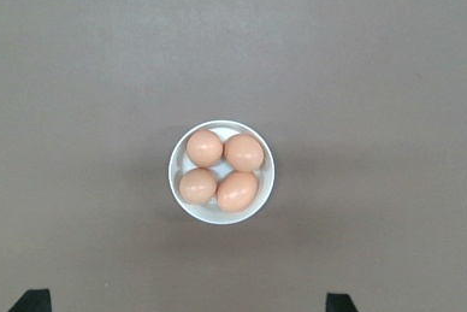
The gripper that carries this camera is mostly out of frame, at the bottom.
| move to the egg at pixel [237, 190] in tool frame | Right 3 centimeters; down 5 centimeters; forward 36 centimeters |
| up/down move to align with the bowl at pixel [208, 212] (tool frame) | Down 8 centimeters |
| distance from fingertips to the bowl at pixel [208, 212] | 38 centimeters |
